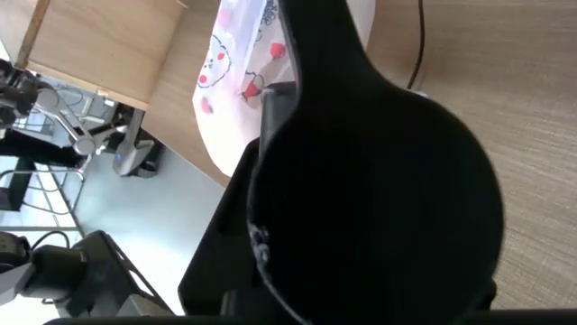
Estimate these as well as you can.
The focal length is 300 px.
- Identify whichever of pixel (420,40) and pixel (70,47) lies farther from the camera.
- Pixel (70,47)
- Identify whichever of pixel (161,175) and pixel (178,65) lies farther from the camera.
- Pixel (161,175)
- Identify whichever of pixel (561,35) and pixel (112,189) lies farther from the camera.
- Pixel (112,189)
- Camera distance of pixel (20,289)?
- 44.2 cm
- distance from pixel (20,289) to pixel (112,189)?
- 231.2 cm
